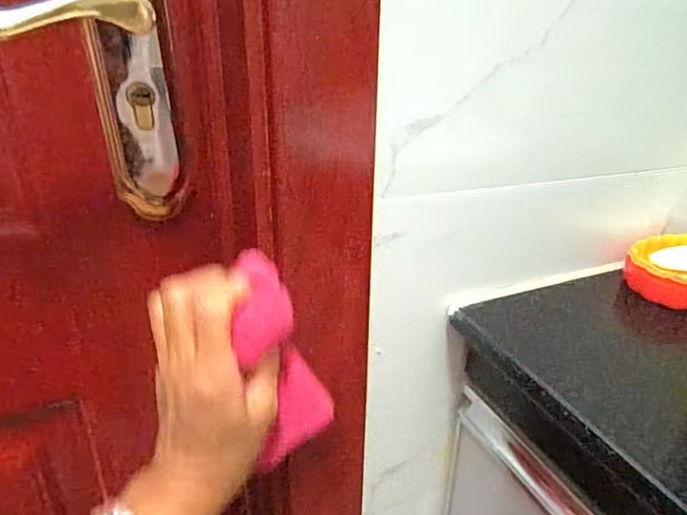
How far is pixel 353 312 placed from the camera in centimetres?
37.0

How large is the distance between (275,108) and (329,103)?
2.9 centimetres

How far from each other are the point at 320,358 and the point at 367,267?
0.070 m

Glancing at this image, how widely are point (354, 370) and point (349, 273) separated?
0.082 m

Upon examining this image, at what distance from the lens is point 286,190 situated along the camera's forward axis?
32.0cm

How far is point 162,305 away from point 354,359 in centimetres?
13.4

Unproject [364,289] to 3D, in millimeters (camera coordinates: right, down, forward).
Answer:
(16, 21, 368)

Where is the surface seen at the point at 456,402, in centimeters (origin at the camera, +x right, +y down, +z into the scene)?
(10.0, 12.6, 46.7)

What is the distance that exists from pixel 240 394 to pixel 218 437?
0.025 meters

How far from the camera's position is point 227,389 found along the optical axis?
0.311 meters

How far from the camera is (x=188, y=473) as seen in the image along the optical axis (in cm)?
31.3

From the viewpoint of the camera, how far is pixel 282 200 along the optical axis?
323mm

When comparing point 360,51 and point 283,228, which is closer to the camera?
point 360,51

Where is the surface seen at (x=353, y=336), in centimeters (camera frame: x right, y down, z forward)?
(0.8, 5.5, 37.9)

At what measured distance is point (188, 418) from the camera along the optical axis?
0.313 meters

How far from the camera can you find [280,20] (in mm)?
282

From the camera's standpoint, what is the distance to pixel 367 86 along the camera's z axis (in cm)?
30.6

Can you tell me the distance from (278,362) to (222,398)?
48mm

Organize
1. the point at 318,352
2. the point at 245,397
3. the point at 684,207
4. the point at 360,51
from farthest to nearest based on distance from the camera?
the point at 684,207 → the point at 318,352 → the point at 245,397 → the point at 360,51

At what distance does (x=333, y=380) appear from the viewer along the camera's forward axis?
0.386 m

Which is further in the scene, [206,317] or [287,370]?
[287,370]

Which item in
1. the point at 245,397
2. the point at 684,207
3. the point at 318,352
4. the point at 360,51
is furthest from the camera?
the point at 684,207

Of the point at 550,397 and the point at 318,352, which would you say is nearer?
the point at 550,397
